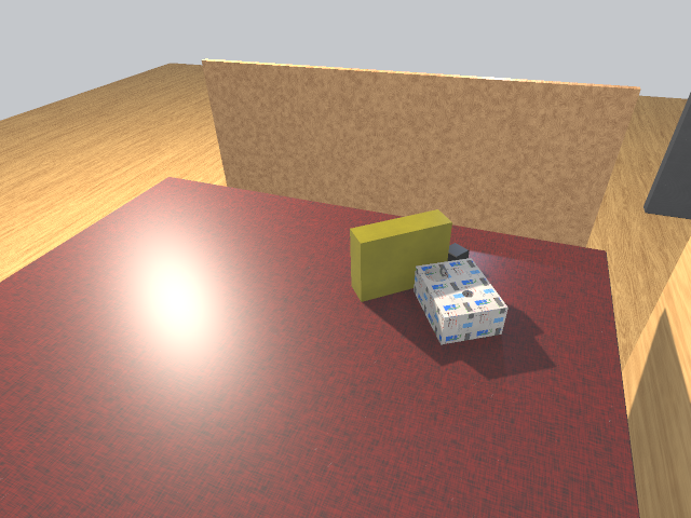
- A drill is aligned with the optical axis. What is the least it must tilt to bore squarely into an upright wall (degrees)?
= 36
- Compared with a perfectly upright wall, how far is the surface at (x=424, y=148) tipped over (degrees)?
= 0
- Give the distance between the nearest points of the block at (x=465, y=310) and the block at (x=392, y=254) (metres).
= 0.009
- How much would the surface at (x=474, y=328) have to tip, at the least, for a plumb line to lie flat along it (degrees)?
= 0
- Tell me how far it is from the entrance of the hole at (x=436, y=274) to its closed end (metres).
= 0.011
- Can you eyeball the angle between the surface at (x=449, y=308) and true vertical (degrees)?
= 90
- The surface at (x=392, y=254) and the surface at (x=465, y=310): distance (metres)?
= 0.160
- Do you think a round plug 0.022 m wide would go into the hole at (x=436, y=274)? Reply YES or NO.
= YES
